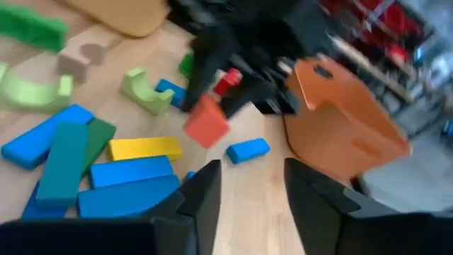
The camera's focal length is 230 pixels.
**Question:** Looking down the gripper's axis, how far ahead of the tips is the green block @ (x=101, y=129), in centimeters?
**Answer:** 12.0cm.

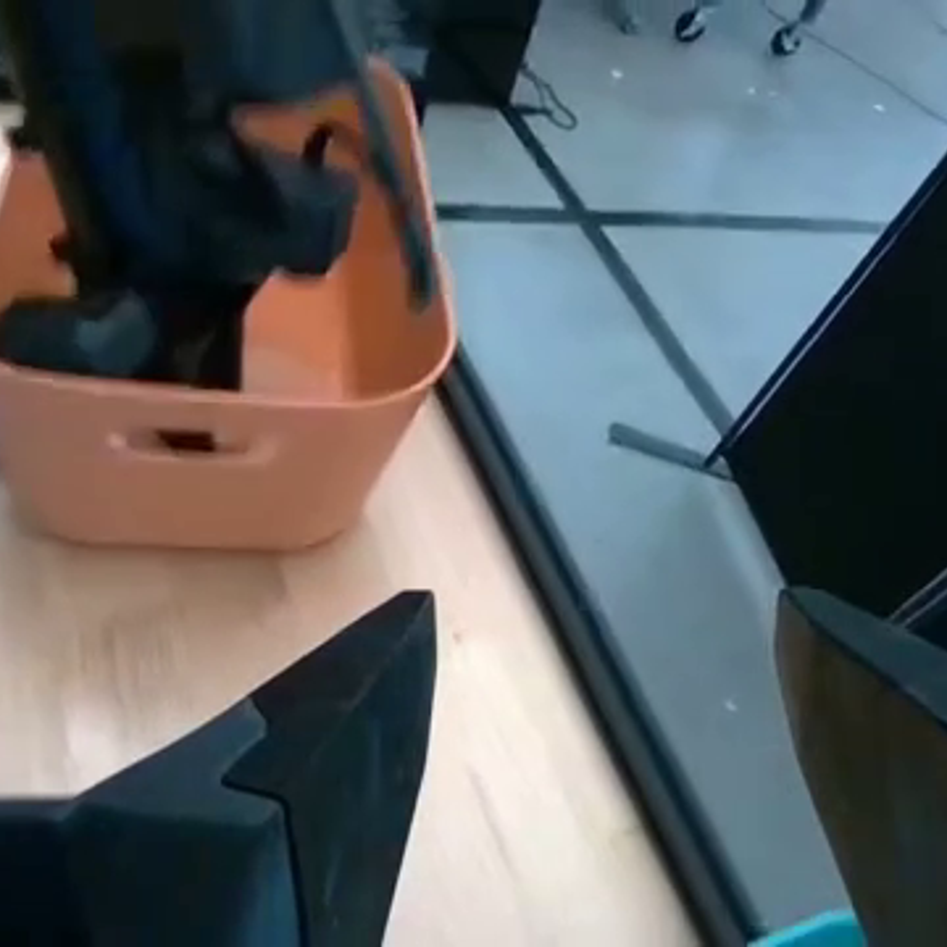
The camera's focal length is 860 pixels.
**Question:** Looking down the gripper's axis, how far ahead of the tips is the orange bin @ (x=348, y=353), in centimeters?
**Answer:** 34.8cm.

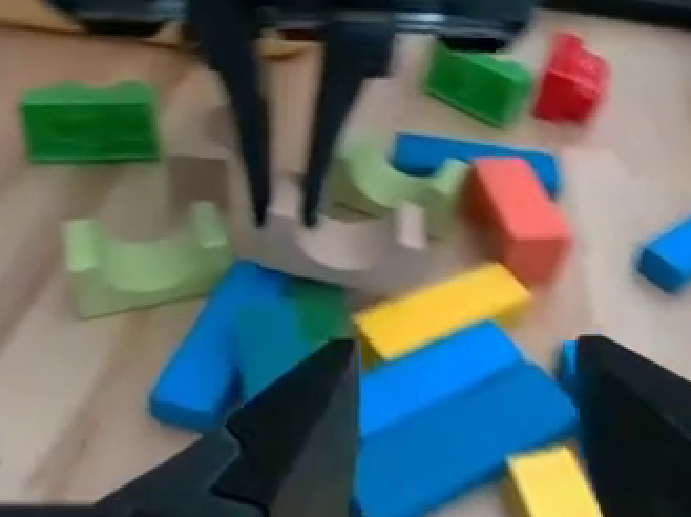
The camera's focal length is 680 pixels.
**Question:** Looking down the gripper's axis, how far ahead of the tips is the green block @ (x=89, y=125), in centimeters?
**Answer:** 24.0cm.

